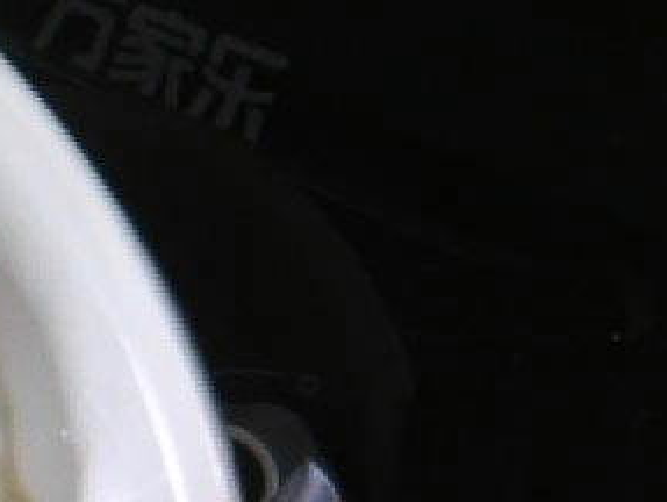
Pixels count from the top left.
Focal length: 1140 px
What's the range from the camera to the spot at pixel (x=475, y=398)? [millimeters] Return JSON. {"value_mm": 188}
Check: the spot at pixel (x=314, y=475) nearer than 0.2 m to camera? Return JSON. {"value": true}
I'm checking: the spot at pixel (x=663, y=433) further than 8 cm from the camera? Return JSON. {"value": true}
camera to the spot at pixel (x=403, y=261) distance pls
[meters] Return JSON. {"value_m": 0.190}
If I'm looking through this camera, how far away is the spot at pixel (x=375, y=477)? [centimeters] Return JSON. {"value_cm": 19.0}
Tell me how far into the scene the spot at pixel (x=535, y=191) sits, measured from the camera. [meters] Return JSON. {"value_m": 0.187}
